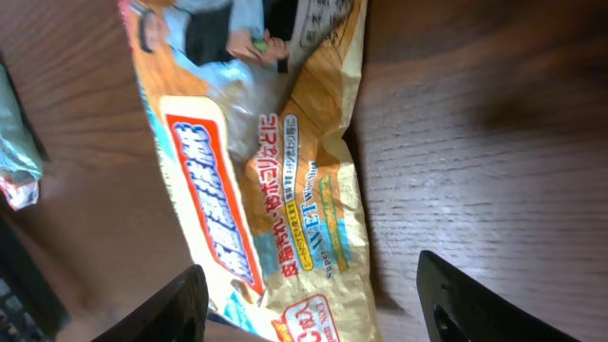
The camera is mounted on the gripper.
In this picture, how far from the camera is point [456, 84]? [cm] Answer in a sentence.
Looking through the camera, point [456, 84] is about 11 centimeters away.

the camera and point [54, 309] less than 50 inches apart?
yes

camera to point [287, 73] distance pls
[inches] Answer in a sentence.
The depth of point [287, 73] is 4 inches.

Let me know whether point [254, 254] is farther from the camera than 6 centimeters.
yes

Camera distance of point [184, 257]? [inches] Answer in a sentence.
The camera sees point [184, 257] at a depth of 10 inches.

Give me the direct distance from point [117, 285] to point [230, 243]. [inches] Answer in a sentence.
From point [117, 285] to point [230, 243] it is 13 inches.

